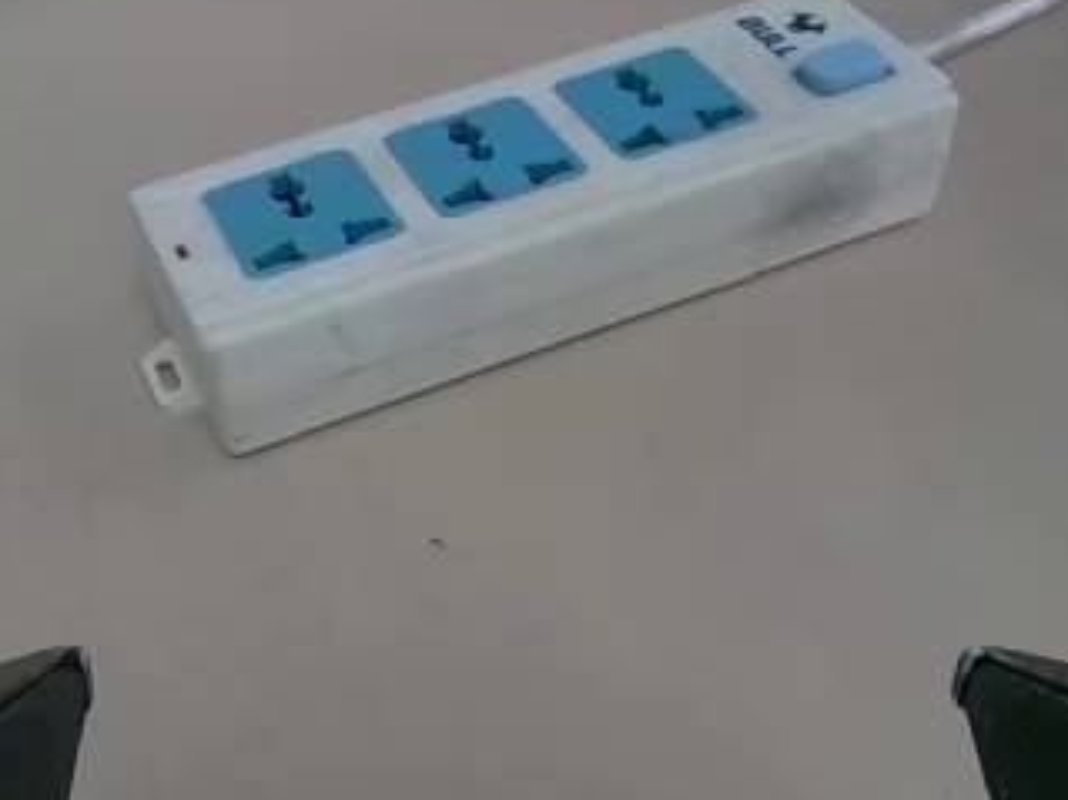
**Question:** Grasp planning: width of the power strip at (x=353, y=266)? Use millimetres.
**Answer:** 59 millimetres

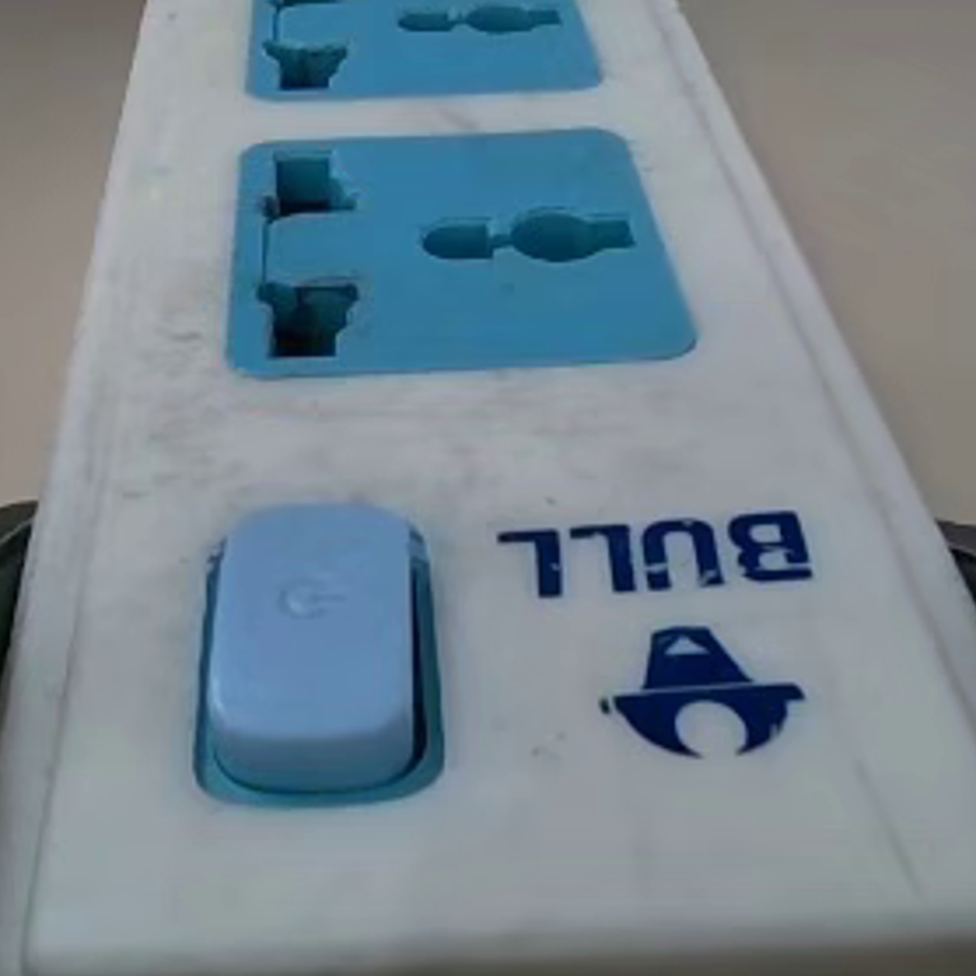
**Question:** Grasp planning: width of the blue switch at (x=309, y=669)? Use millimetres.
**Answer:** 10 millimetres

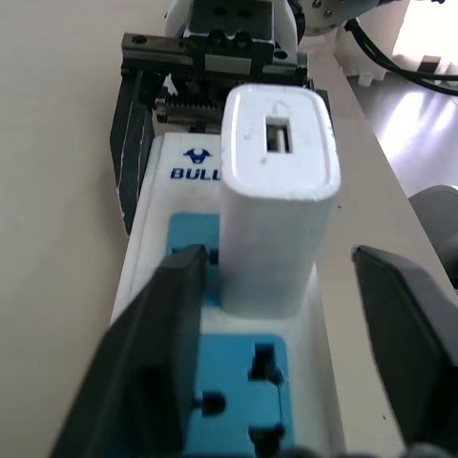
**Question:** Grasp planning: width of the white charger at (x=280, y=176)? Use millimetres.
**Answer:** 24 millimetres

